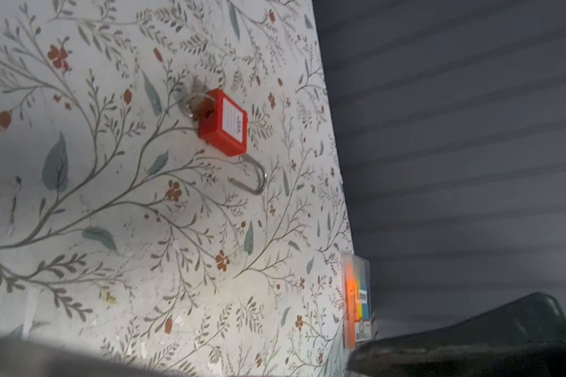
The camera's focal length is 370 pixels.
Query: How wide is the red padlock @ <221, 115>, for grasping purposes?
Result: 5.3 cm
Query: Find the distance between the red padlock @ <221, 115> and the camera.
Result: 30.7 cm
